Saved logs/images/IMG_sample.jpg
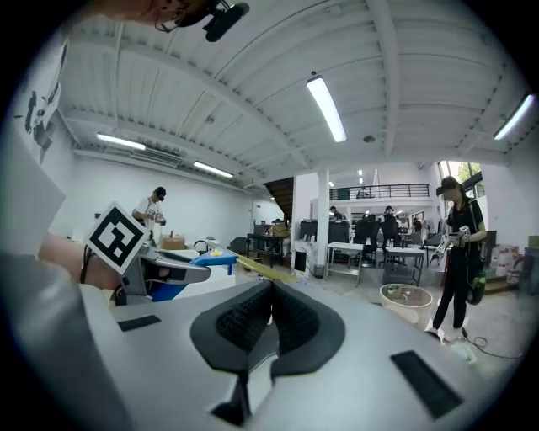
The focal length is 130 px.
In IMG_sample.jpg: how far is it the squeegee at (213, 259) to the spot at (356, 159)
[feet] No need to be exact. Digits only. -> 12
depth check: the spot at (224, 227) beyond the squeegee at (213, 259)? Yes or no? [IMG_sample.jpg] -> yes
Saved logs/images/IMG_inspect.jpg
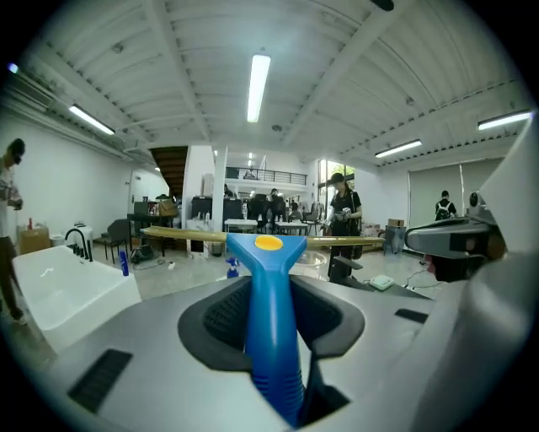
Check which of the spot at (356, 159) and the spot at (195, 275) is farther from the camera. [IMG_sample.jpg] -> spot at (356, 159)
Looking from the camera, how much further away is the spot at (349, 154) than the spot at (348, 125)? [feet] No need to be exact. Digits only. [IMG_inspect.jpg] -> 4
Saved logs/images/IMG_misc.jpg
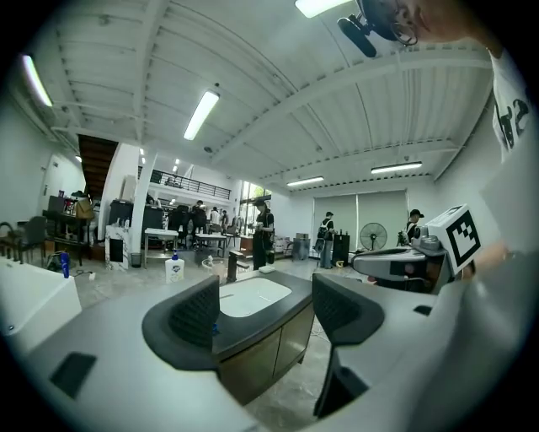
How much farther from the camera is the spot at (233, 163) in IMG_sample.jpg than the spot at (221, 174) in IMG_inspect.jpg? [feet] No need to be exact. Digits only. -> 2
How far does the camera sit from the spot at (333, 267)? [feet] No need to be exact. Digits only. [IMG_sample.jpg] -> 9
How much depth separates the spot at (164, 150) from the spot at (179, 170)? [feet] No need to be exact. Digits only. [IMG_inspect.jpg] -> 2
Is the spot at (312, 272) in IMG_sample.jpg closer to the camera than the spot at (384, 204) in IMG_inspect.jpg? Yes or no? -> yes
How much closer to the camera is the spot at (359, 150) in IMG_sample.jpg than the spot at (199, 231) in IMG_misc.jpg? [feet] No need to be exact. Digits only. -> 3
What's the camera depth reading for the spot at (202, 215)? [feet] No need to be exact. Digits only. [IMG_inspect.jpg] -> 10
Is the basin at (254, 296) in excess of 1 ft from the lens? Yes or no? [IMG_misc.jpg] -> yes
